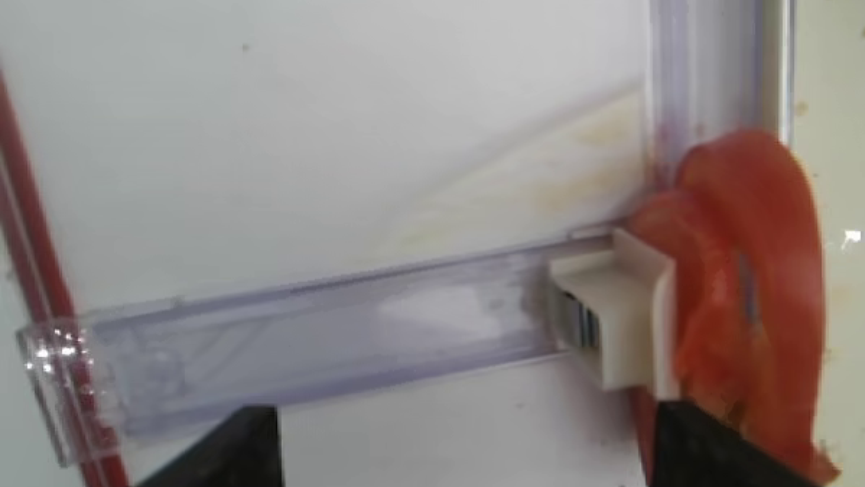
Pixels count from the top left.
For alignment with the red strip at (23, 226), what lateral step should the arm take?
It comes to 4.2 in left.
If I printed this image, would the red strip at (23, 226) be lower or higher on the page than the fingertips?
In the image, the red strip at (23, 226) appears higher than the fingertips.
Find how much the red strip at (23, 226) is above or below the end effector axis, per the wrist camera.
Offset is 0.8 in up.
